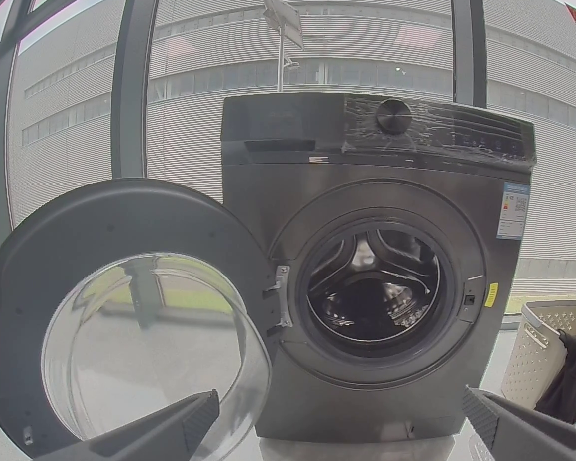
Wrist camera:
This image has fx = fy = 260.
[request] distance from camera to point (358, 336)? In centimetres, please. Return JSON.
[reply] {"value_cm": 54.2}
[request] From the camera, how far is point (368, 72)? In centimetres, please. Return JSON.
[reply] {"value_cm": 96.1}
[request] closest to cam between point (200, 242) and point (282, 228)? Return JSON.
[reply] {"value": "point (200, 242)"}
